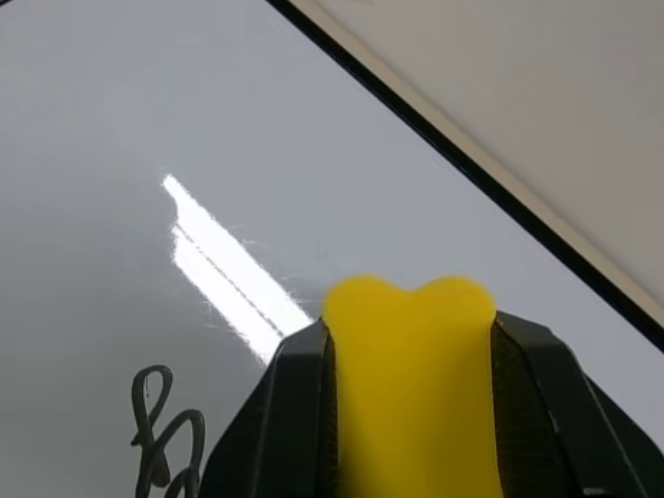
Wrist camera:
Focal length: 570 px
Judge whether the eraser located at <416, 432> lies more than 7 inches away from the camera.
no

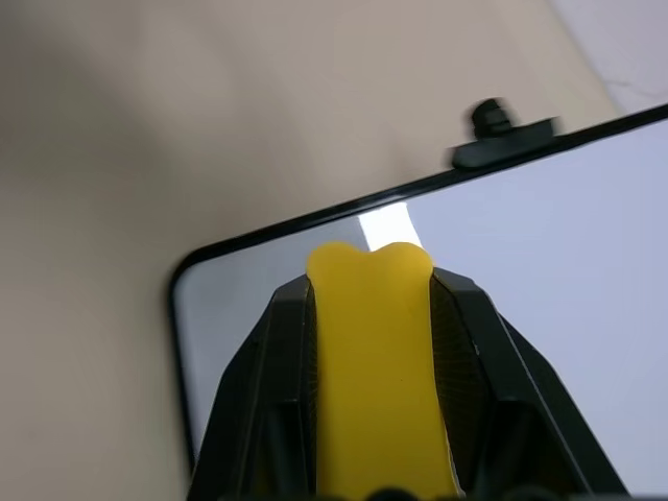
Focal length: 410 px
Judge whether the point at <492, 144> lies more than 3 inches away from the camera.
yes

